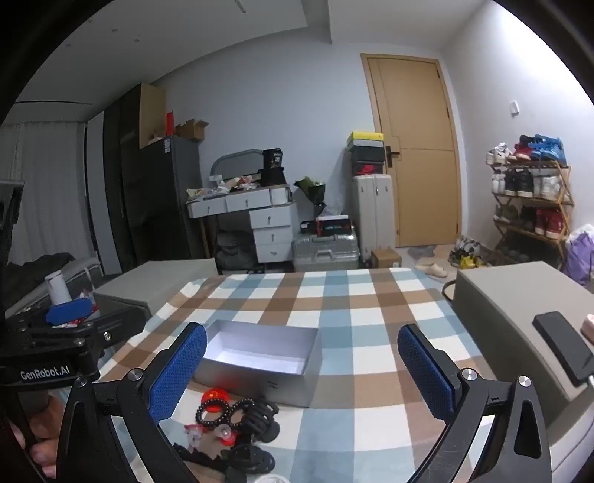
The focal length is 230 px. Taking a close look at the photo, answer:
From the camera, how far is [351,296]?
20.66 inches

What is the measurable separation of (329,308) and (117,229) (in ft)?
9.560

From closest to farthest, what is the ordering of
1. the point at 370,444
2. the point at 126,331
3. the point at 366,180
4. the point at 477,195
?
the point at 126,331 → the point at 370,444 → the point at 366,180 → the point at 477,195

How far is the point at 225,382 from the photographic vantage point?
26.9 centimetres

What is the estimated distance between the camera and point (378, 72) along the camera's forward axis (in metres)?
1.684

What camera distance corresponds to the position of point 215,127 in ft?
6.777

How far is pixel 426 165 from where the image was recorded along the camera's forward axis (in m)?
1.945

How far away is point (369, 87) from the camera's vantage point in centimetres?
176.0

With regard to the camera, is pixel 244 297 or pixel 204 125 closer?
pixel 244 297

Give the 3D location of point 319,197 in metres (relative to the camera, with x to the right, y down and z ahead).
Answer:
(0.139, -0.539, 2.001)

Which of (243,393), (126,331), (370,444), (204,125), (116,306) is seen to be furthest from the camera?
(204,125)

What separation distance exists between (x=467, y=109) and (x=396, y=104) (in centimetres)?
76.5

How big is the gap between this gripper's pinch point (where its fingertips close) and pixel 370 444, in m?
0.189

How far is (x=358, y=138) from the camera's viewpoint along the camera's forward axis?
5.264ft

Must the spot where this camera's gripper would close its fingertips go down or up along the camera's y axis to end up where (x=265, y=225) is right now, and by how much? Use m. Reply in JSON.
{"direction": "up", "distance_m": 0.307}

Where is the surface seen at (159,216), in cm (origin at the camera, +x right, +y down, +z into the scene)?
(-143.8, -42.0, 193.5)

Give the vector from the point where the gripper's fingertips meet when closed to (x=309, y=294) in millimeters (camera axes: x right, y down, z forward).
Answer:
(13, 54, 435)

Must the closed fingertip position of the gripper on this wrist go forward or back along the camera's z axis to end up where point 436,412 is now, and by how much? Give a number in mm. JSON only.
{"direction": "back", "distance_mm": 69}

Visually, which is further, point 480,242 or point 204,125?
point 204,125

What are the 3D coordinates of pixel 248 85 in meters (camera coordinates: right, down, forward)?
(-0.590, -1.836, 1.879)

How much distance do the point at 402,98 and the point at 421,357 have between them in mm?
2538

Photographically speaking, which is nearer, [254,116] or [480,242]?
[480,242]

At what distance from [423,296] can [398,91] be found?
2292mm

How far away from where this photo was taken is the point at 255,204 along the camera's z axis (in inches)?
70.86

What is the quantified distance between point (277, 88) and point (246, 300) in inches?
89.30

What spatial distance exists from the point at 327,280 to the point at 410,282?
8.96 inches

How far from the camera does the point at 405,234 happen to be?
2202mm
